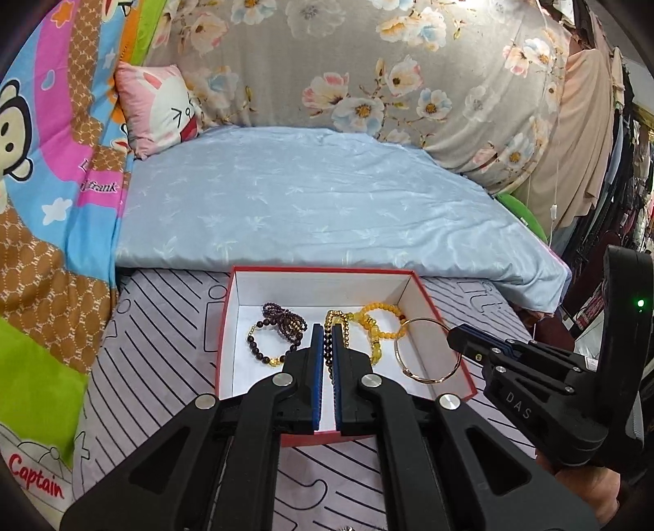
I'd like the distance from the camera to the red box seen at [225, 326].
213 millimetres.

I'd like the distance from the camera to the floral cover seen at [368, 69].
761 millimetres.

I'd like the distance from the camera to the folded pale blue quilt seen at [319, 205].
482 millimetres.

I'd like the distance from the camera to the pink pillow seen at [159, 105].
532 millimetres.

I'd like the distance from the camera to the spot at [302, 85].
799 millimetres.

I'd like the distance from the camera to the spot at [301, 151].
765 millimetres.

